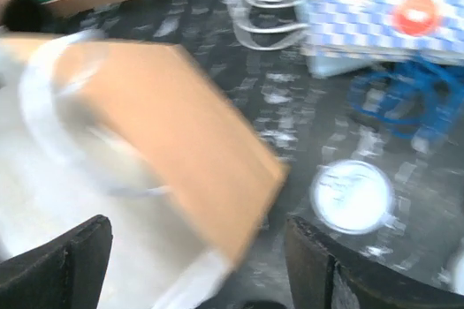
**For a two-finger grasp, how wide is the white round plastic lid @ <351, 191> (centimetres)? Just the number.**
9.3

